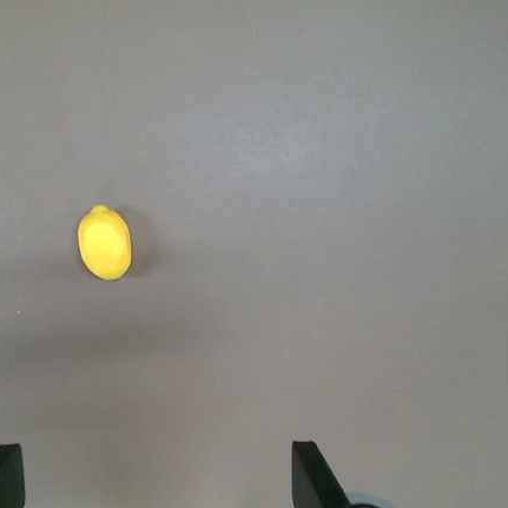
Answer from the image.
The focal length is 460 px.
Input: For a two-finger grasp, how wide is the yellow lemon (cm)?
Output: 6.1
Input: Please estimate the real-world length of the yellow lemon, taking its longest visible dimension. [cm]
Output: 9.0
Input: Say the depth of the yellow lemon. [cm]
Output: 53.3
